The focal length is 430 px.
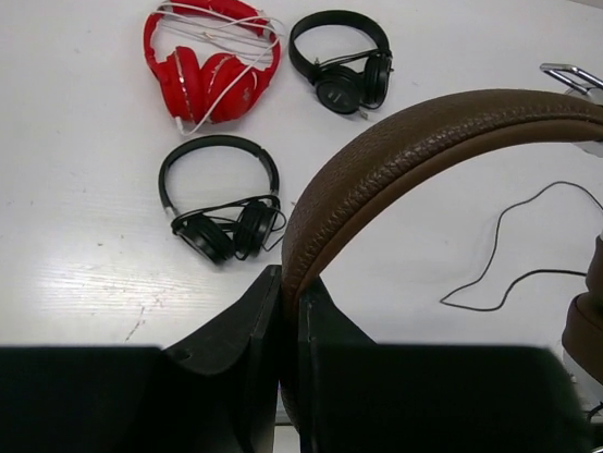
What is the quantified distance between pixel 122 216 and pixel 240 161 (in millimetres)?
162

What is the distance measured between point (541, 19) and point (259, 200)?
0.66 meters

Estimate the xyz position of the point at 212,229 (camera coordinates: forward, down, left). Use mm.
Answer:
(476, 3, 98)

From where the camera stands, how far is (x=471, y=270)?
0.61 m

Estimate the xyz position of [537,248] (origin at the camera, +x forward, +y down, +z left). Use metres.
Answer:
(0.652, 0.035, -0.365)

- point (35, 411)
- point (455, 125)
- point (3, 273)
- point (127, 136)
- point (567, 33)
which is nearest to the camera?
point (35, 411)

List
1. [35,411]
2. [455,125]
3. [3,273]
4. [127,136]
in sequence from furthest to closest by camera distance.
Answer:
[127,136]
[3,273]
[455,125]
[35,411]

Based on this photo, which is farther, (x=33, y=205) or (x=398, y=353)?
(x=33, y=205)

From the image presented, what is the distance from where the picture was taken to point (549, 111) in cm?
10.6

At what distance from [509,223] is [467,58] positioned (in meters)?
0.29

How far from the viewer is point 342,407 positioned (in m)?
0.03

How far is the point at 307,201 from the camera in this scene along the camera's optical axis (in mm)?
121

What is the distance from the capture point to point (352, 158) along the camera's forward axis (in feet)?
0.38

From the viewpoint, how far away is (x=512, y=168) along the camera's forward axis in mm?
678

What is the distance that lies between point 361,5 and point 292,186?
13.25 inches

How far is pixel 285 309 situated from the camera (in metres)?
0.12

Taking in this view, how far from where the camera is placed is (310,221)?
0.374 ft

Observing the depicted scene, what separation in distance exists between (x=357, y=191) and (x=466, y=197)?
58.6 centimetres

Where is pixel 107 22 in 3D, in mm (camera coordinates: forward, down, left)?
(574, -274, 260)

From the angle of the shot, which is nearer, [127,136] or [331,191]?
[331,191]

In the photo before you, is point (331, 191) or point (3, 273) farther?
point (3, 273)

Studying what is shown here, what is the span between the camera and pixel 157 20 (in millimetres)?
571

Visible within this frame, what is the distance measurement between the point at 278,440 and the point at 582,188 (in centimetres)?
77.4
